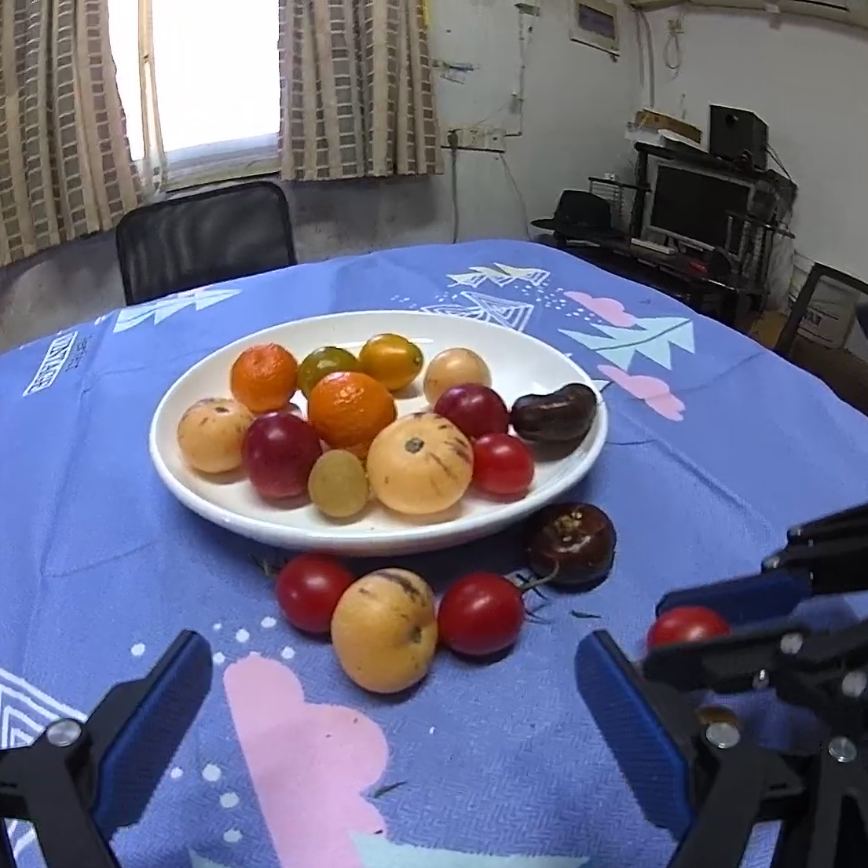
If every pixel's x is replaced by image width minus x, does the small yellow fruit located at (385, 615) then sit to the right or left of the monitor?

right

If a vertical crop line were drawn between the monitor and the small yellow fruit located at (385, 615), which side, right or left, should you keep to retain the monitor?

right

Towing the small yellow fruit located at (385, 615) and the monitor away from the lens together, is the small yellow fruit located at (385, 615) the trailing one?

yes

